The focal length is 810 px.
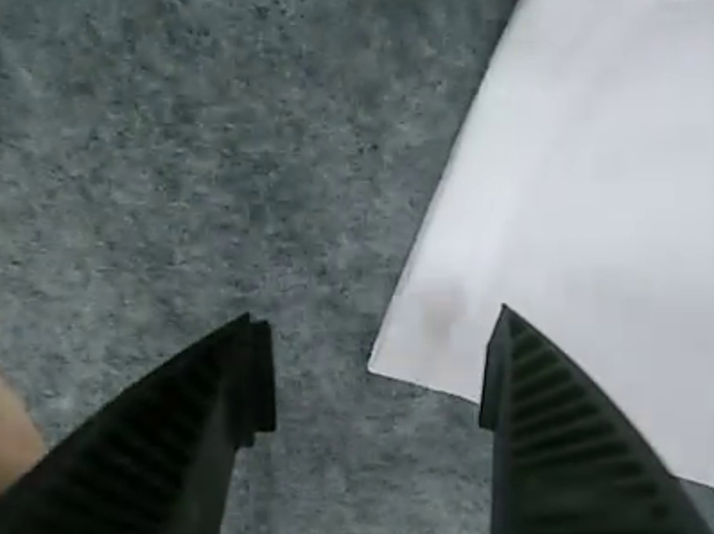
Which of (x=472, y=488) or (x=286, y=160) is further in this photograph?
(x=472, y=488)

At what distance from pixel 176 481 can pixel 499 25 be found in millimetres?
86

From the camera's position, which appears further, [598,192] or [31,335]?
[31,335]

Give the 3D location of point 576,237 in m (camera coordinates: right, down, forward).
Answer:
(0.041, -0.006, 0.154)

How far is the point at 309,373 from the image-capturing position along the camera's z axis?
0.603 ft

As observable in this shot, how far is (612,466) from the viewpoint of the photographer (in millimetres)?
98

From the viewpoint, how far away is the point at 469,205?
15.3 centimetres

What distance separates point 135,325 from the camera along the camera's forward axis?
0.181m

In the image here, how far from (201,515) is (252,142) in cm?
7.2

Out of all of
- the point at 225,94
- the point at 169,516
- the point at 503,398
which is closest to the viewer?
the point at 169,516

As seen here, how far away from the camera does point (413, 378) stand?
7.11 inches

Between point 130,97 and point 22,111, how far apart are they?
0.022 metres

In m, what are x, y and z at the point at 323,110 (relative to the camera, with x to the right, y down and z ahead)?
(-0.006, -0.028, 0.145)

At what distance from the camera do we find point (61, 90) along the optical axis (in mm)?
149

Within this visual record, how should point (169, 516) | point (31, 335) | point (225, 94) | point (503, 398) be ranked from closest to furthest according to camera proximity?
point (169, 516) → point (503, 398) → point (225, 94) → point (31, 335)

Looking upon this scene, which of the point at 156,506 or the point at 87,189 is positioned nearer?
the point at 156,506

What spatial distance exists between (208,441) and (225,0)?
7.3cm

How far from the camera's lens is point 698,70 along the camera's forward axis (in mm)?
132

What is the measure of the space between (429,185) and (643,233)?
40 millimetres

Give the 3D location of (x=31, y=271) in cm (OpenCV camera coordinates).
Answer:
(-7.1, 0.1, 17.6)

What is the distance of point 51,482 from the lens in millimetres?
93

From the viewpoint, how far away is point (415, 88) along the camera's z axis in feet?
0.461
